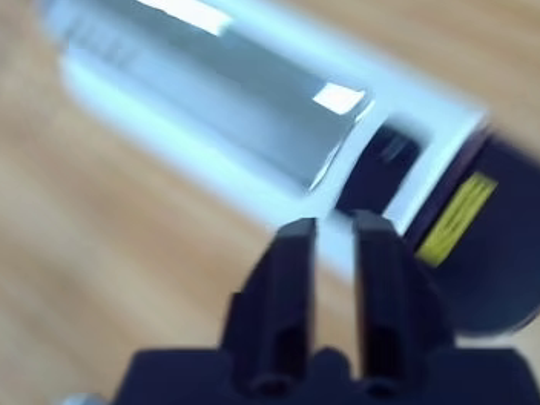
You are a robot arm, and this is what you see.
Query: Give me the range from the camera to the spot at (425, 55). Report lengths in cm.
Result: 40.4 centimeters
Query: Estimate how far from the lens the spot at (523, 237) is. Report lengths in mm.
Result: 209 millimeters
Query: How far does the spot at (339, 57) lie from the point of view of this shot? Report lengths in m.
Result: 0.207 meters
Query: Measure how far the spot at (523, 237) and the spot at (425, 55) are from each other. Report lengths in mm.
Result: 245 millimeters
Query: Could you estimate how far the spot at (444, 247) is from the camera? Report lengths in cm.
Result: 22.2 centimeters
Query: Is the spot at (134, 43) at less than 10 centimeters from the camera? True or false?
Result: False
